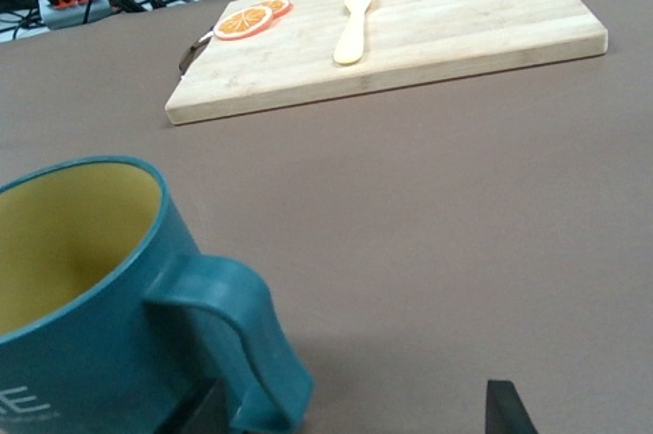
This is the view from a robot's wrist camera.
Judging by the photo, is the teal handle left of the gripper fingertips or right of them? left
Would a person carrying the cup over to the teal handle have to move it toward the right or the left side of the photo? right
